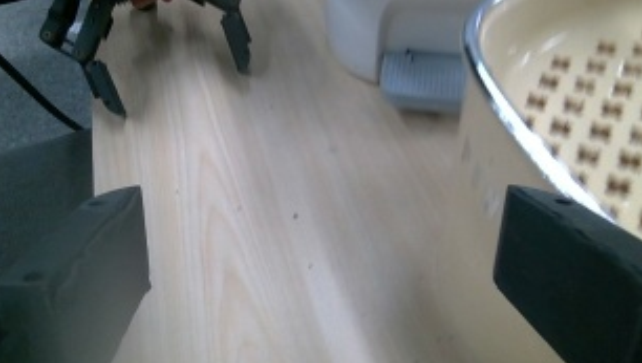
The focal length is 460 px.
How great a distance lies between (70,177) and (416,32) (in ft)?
0.969

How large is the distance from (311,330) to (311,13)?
9.88 inches

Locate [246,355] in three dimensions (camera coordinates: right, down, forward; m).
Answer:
(-0.036, 0.083, 0.216)

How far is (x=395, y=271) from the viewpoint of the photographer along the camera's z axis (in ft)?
0.779

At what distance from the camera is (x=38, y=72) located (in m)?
1.346

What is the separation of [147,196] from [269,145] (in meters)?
0.082

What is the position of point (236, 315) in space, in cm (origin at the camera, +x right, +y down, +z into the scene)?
(-4.3, 6.8, 22.7)

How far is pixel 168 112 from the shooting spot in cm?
31.1

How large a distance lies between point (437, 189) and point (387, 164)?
33mm

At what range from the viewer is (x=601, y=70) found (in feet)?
0.552

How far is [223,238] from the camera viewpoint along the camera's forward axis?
252 millimetres

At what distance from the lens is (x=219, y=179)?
27.6 centimetres

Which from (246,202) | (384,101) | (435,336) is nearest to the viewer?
(435,336)

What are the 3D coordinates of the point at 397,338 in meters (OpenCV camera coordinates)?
(0.036, 0.074, 0.218)

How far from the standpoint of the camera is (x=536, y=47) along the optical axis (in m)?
0.170

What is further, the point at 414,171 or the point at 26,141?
the point at 26,141

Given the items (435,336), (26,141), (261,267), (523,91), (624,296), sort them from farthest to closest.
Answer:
1. (26,141)
2. (261,267)
3. (435,336)
4. (523,91)
5. (624,296)

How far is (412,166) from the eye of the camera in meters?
0.275

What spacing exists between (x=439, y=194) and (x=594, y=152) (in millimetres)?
118

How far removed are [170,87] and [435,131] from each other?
188 millimetres

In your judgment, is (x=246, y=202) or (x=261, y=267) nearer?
(x=261, y=267)

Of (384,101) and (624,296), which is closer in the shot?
(624,296)

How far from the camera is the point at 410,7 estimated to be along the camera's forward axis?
257 mm
